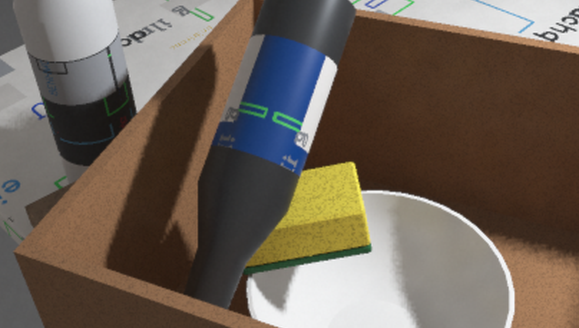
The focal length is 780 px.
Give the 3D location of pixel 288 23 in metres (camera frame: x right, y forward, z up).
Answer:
(0.000, 0.481, 0.087)

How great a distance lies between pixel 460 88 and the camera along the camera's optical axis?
23.43 inches

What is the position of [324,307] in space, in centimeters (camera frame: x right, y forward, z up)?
(2.6, 58.9, -10.7)

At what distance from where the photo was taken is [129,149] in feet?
1.633

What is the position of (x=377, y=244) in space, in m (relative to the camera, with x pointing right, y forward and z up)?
(0.067, 0.603, -0.061)

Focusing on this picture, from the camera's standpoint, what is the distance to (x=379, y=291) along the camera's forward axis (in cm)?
59.8

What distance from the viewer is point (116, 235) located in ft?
1.669

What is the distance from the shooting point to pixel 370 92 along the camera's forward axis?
63.3cm

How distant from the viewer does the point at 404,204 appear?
0.588 metres

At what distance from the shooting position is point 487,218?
0.658m

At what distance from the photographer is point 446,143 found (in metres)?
0.636

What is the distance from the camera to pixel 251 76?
48.0cm
